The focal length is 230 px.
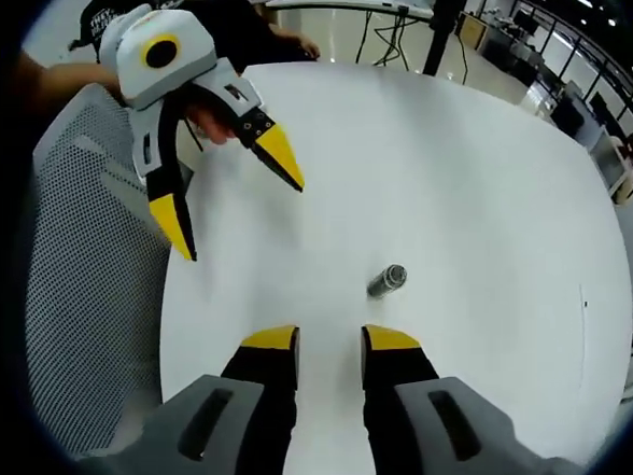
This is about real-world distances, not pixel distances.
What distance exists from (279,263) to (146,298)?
157 mm

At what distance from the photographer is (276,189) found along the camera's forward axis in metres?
0.23

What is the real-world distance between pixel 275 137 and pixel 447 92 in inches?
15.60

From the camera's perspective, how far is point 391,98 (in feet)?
0.98

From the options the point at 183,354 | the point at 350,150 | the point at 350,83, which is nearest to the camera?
the point at 183,354

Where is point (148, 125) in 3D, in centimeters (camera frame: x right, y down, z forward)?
(-12.7, -8.2, 12.1)

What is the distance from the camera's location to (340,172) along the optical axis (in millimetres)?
233

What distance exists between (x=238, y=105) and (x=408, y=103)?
280 millimetres

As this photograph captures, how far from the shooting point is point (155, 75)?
10.0 centimetres

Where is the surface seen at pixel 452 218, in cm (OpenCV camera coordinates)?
(14.5, -2.0, 21.3)

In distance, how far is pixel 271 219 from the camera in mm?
211

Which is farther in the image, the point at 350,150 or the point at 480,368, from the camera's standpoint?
the point at 350,150

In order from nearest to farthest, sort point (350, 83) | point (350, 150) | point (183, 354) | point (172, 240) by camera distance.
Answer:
point (172, 240), point (183, 354), point (350, 150), point (350, 83)

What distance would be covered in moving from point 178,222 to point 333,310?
134mm

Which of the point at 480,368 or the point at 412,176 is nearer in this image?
the point at 480,368

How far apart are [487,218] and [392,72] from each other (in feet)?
1.08

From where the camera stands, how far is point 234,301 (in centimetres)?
18.0

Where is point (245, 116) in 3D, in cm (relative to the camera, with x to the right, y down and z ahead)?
(-5.1, -8.6, 14.2)

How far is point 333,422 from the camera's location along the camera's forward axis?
0.453 feet

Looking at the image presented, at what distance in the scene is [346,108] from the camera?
0.28 meters

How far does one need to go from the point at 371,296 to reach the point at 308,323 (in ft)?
0.19

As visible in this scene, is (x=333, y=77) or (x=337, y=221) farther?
(x=333, y=77)

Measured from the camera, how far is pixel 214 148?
0.25m
